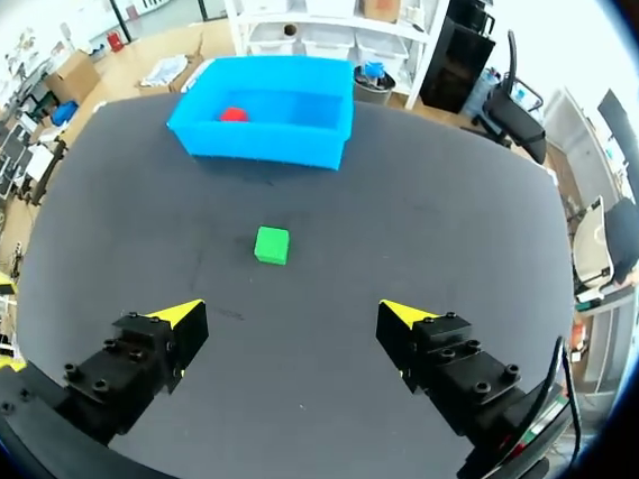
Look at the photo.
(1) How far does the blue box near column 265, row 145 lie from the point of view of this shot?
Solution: Looks like 258 mm.
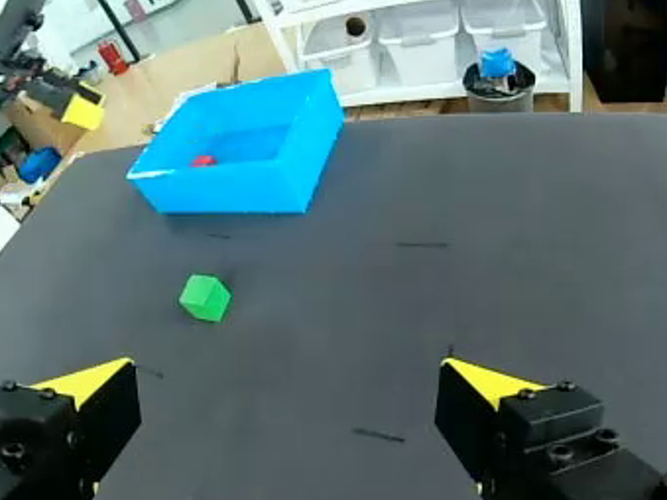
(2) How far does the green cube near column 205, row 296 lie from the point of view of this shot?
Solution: Looks like 350 mm.
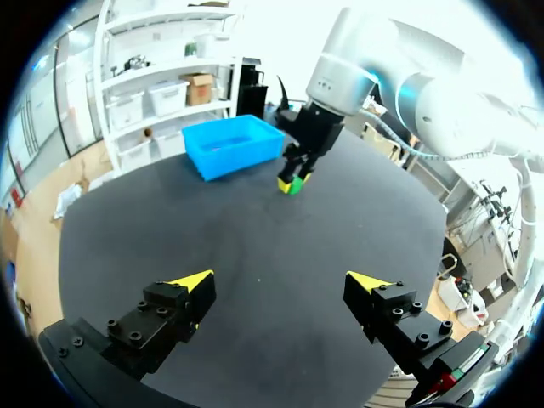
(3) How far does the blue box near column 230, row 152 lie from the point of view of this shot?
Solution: Looks like 363 mm.
